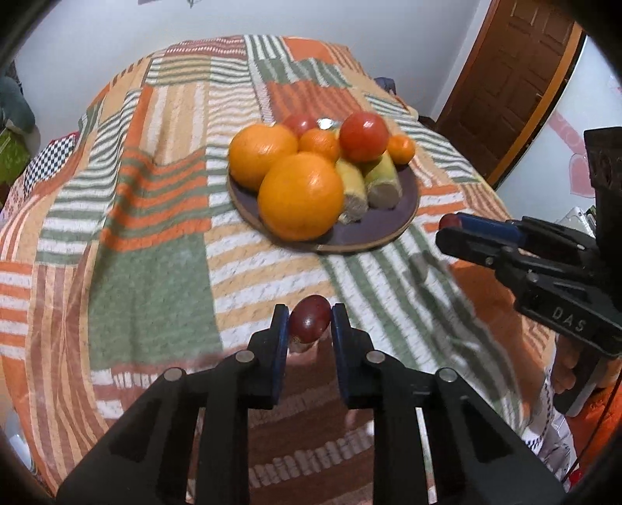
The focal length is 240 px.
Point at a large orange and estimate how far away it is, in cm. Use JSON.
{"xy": [301, 193], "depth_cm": 14.7}
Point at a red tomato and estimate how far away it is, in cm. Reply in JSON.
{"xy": [364, 134], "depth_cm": 17.5}
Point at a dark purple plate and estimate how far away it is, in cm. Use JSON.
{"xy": [379, 227], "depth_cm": 20.1}
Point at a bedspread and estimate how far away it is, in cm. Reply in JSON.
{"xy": [132, 269], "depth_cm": 15.3}
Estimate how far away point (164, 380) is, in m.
0.060
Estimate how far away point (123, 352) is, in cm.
11.1
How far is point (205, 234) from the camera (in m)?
0.183
